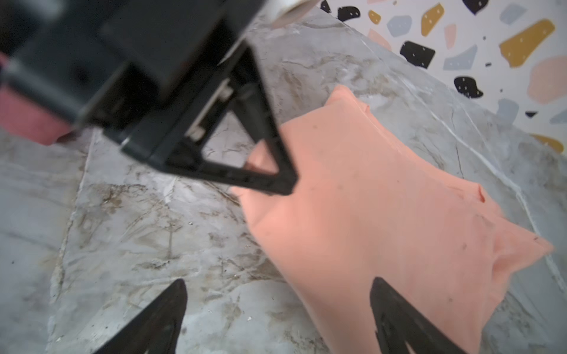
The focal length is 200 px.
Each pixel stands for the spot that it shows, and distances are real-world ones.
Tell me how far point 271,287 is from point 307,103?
0.738 ft

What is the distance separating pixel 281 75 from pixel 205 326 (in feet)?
1.007

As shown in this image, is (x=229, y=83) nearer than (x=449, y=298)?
Yes

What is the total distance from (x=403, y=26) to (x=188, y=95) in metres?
0.425

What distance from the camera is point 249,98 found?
10.0cm

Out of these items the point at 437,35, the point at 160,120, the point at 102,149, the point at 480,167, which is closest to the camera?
the point at 160,120

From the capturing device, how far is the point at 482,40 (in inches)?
11.64

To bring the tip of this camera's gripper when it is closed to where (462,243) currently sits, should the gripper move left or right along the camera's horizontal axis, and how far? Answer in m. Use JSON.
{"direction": "right", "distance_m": 0.191}

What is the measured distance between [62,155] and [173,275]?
0.186m

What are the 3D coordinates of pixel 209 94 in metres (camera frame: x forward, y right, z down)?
(0.081, -0.028, -0.031)

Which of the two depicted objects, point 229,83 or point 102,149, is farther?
point 102,149

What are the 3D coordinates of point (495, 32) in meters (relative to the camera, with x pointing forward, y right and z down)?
(0.283, 0.308, -0.191)

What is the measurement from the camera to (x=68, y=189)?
0.688ft

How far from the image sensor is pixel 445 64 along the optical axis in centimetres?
34.1

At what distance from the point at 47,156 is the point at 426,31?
55.4 cm

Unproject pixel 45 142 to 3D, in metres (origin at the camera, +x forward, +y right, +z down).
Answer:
(0.207, -0.243, -0.032)

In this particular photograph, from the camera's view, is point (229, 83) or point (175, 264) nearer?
point (229, 83)

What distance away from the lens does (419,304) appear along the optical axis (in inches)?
6.89

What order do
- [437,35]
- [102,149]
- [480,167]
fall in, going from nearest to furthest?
[102,149] → [480,167] → [437,35]

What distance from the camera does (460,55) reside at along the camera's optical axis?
0.321 m

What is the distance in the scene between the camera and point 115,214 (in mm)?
204

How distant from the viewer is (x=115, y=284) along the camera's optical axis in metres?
0.180

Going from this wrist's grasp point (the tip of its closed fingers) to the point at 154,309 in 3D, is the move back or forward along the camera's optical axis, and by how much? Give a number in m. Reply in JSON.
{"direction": "back", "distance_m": 0.021}

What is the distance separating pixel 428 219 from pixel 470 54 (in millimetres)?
285

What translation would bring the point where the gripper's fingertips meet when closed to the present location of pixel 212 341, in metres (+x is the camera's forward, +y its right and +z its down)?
(0.075, -0.056, 0.082)

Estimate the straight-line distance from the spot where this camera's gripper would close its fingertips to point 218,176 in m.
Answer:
0.057

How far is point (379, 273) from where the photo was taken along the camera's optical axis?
0.177m
